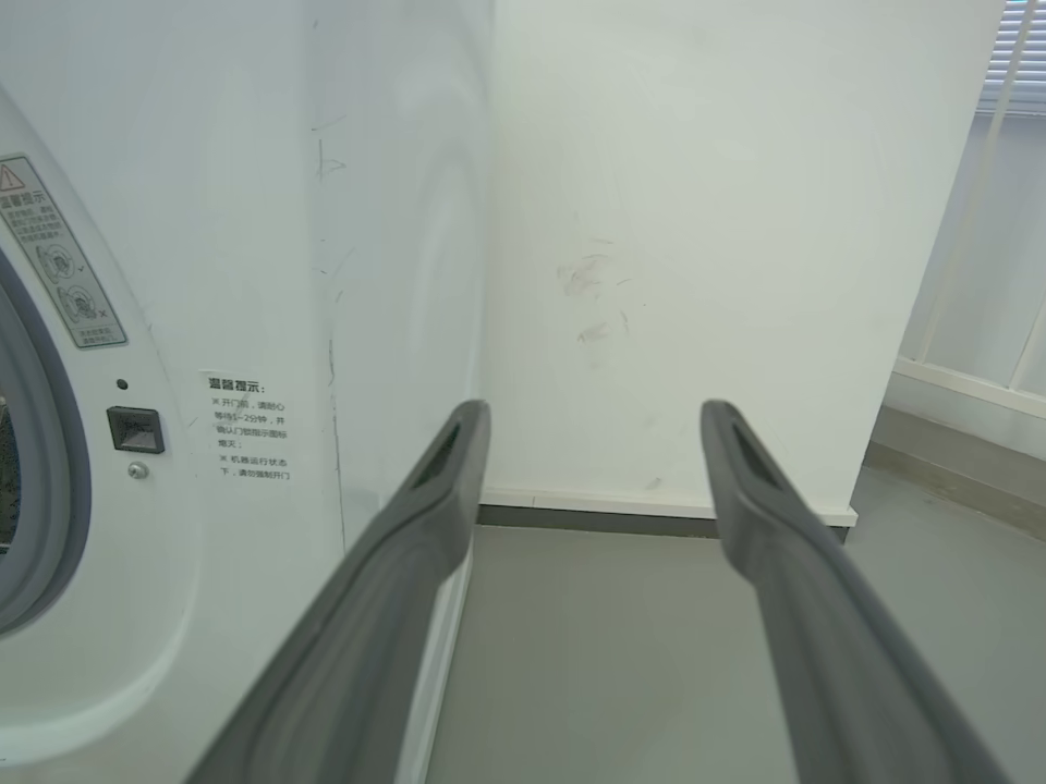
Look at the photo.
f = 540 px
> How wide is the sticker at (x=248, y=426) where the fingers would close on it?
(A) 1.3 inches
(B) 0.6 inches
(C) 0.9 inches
A
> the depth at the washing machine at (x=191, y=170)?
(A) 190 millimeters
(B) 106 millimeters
A
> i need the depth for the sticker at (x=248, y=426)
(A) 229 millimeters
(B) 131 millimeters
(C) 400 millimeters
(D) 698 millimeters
A
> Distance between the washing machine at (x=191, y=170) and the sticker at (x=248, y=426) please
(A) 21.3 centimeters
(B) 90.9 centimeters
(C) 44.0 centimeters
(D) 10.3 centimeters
D
